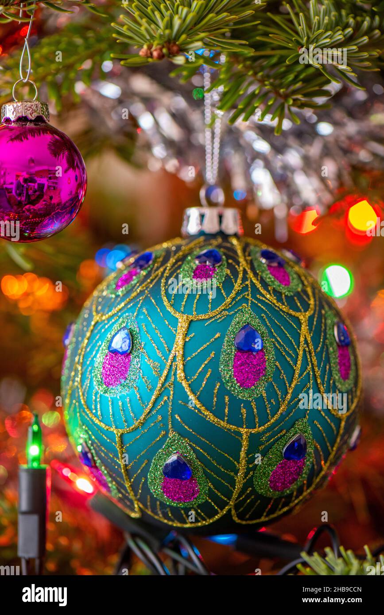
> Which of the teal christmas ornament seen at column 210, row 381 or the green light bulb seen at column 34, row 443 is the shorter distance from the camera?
teal christmas ornament
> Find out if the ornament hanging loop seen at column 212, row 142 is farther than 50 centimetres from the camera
Nope.
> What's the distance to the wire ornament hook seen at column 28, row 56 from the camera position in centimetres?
20.1
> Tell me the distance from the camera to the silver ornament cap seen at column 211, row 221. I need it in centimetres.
23.1
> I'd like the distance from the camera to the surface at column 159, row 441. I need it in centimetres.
20.7
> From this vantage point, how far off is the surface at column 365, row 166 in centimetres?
28.0
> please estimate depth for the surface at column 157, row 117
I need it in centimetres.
29.5
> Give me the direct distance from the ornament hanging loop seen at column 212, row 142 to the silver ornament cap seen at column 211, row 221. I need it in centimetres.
4.6
